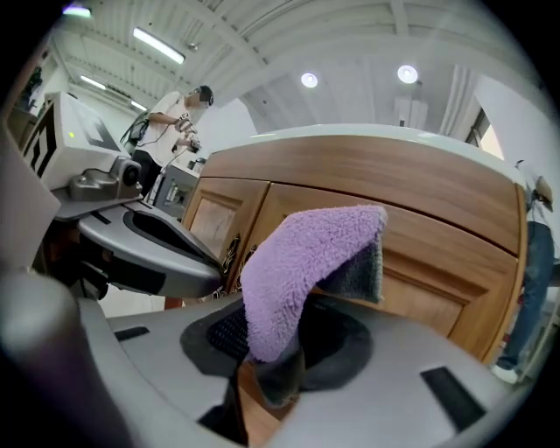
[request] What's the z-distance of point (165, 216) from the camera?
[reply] I'd say 10.4cm.
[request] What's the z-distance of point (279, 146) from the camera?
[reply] I'd say 17.0cm.
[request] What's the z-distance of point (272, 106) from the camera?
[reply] I'd say 466.1cm.
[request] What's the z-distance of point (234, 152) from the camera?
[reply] I'd say 24.0cm.
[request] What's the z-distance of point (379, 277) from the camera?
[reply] I'd say 7.9cm.
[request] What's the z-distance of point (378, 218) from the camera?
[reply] I'd say 6.2cm.
